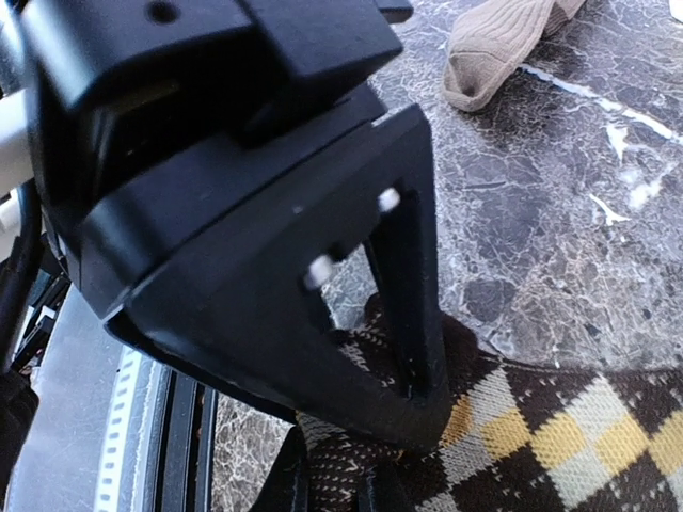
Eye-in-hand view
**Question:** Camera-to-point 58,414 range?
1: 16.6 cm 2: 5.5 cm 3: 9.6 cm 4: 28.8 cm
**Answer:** 4

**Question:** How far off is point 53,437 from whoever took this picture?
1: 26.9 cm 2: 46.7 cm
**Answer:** 1

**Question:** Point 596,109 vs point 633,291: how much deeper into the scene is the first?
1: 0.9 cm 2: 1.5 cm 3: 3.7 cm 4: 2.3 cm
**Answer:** 3

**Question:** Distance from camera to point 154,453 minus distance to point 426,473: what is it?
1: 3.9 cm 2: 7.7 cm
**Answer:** 2

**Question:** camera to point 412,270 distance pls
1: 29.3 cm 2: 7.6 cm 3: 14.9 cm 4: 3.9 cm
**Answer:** 2

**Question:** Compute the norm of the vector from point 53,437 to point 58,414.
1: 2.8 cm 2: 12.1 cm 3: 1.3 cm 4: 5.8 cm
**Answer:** 1

